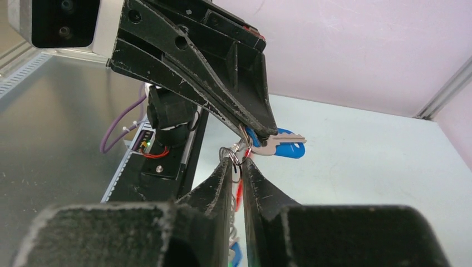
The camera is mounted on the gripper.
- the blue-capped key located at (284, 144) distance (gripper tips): 3 centimetres
